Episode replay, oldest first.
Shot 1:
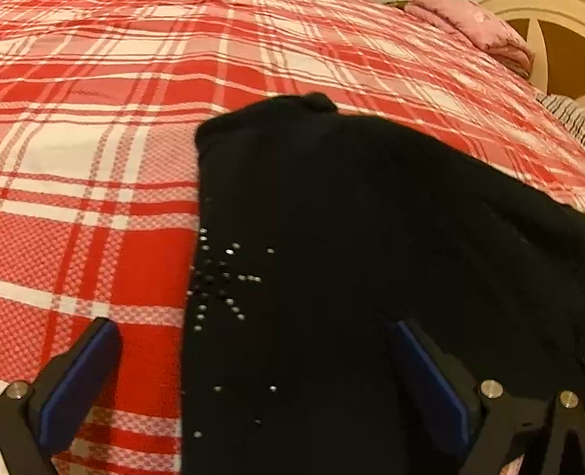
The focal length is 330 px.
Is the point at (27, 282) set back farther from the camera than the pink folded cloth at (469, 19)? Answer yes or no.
no
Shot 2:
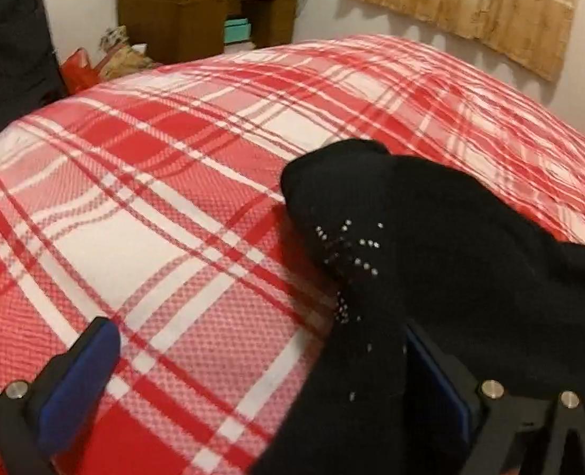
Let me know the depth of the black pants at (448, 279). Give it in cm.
12.1 cm
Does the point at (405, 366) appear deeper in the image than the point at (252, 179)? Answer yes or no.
no
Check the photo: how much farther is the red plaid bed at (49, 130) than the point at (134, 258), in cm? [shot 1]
2.2 cm
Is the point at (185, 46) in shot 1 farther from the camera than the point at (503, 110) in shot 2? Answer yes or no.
no
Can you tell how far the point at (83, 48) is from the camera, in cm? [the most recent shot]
114.5 cm
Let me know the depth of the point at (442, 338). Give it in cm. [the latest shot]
11.6 cm
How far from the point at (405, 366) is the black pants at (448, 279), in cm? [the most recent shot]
4.3 cm
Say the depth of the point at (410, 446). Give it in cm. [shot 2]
8.2 cm
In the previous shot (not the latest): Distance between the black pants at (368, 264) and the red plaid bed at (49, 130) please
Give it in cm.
18.1 cm
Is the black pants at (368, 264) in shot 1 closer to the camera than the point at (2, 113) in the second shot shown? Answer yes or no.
yes
